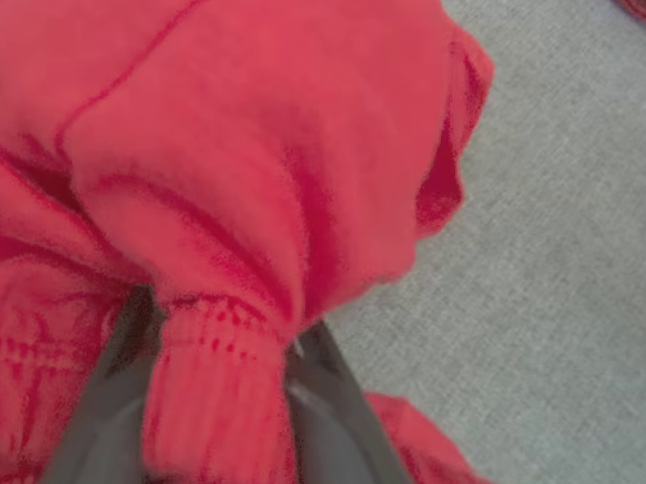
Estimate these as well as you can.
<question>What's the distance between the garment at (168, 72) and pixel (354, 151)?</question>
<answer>About 2.8 centimetres.</answer>
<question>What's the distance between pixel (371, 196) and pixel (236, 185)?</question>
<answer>About 2.1 centimetres.</answer>
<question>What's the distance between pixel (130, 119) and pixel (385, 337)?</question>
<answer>About 9.9 centimetres.</answer>
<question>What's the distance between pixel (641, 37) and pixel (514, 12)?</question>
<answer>About 5.8 centimetres.</answer>
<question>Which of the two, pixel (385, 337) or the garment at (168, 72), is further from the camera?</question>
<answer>Pixel (385, 337).</answer>
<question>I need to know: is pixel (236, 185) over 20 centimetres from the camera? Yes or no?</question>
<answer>No.</answer>
